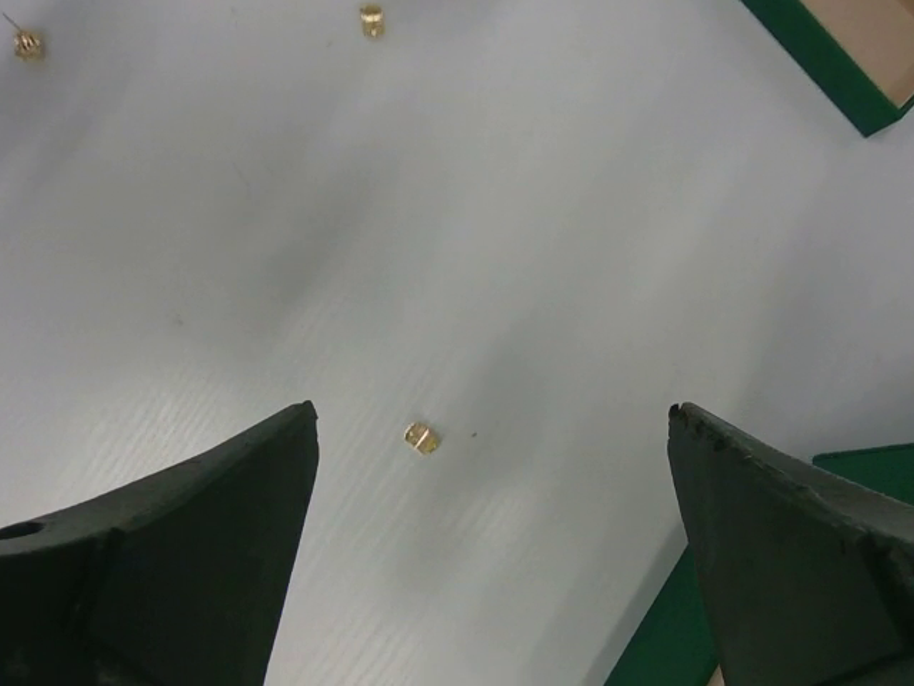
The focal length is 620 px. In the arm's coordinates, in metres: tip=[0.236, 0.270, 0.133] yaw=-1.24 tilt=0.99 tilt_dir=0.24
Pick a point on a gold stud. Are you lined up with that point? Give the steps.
Gold stud: pixel (422, 439)
Going straight down, the gripper lands at: (453, 409)
Offset right in the image ≈ -0.014 m
Offset up in the image ≈ -0.013 m
Image right, in the arm's axes = (cos(yaw), sin(yaw)) = (cos(-1.24), sin(-1.24)) = (0.325, -0.946)
Image up, in the arm's axes = (-sin(yaw), cos(yaw)) = (0.946, 0.325)
Move = offset right · image right + offset up · image up = -0.014 · (0.325, -0.946) + (-0.013) · (0.946, 0.325) = (-0.017, 0.009) m
Target = tip + move = (0.236, 0.270) + (-0.017, 0.009) = (0.219, 0.279) m
Distance to move = √((-0.017)² + 0.009²) = 0.019 m
Lined up (within 0.02 m)? 0.019 < 0.02, so yes
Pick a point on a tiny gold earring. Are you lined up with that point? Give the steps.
Tiny gold earring: pixel (26, 43)
Going straight down, the gripper lands at: (453, 409)
Offset right in the image ≈ -0.179 m
Offset up in the image ≈ 0.150 m
Image right, in the arm's axes = (cos(yaw), sin(yaw)) = (cos(-1.24), sin(-1.24)) = (0.325, -0.946)
Image up, in the arm's axes = (-sin(yaw), cos(yaw)) = (0.946, 0.325)
Move = offset right · image right + offset up · image up = -0.179 · (0.325, -0.946) + 0.150 · (0.946, 0.325) = (0.084, 0.218) m
Target = tip + move = (0.236, 0.270) + (0.084, 0.218) = (0.320, 0.488) m
Distance to move = √(0.084² + 0.218²) = 0.234 m
Lined up (within 0.02 m)? 0.234 ≥ 0.02, so no
